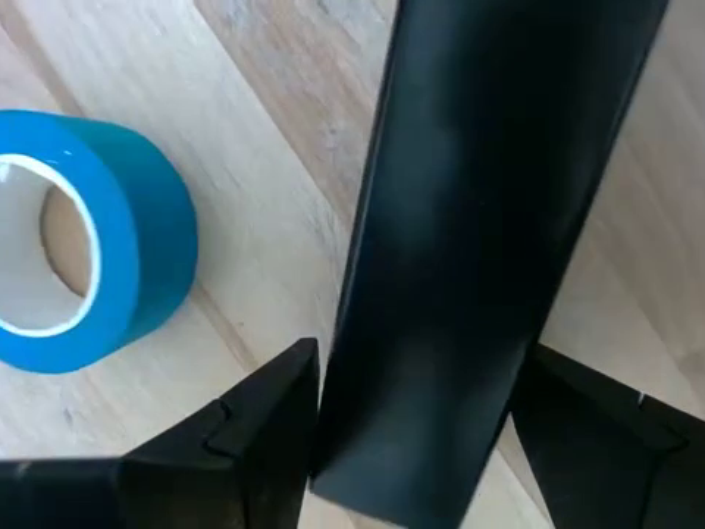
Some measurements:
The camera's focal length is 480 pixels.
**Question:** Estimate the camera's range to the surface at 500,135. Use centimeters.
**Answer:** About 6.7 centimeters.

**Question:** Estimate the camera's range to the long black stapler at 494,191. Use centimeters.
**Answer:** About 6.9 centimeters.

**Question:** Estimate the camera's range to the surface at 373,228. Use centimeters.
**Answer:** About 7.5 centimeters.

